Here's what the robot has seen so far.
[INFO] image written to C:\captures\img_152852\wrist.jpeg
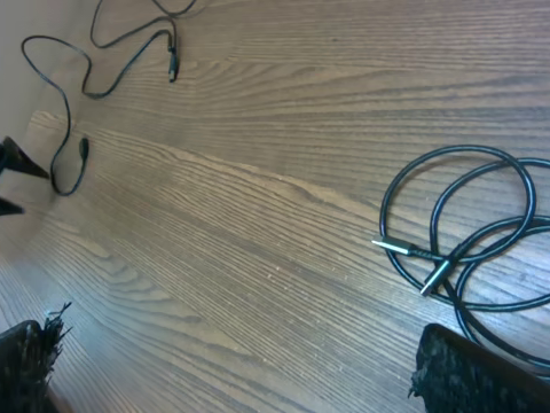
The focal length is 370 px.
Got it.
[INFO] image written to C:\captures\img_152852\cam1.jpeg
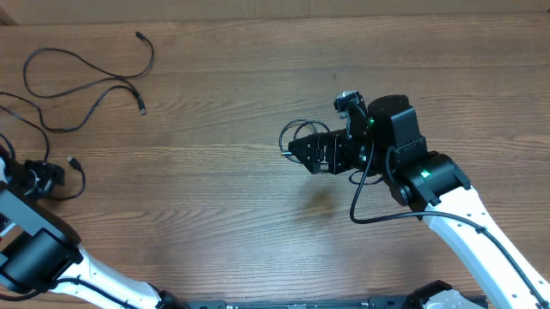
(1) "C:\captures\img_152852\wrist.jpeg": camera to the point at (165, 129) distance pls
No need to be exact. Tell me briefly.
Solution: 49 cm, roughly.
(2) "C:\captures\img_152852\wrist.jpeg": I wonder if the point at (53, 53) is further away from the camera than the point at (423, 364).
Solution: Yep.
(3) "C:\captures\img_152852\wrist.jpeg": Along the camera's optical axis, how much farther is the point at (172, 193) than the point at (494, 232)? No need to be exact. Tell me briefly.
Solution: About 18 cm further away.
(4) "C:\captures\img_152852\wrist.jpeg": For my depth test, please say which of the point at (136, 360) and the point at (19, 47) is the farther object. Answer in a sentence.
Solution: It would be the point at (19, 47).
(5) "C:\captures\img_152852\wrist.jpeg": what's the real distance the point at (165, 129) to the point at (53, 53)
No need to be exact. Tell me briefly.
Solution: About 48 cm apart.
